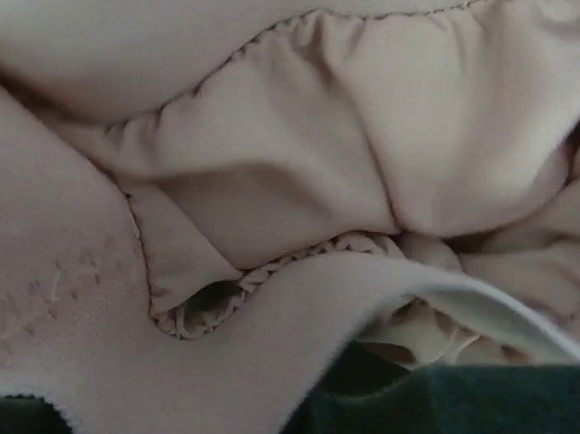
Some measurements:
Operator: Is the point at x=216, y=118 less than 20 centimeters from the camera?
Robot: Yes.
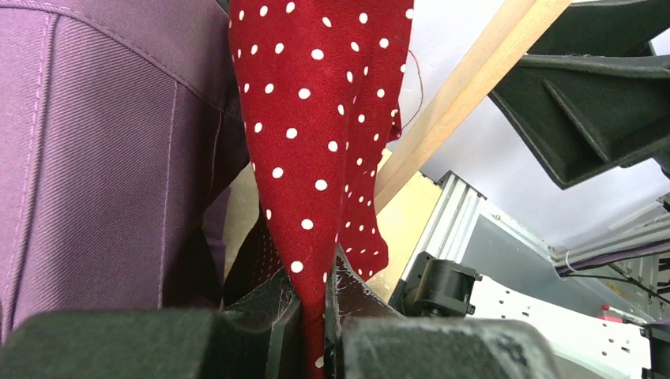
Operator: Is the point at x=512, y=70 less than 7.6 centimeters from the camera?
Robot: No.
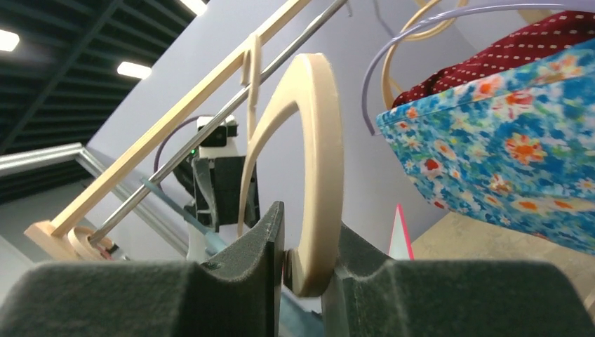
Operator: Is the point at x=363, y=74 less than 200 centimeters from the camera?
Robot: Yes.
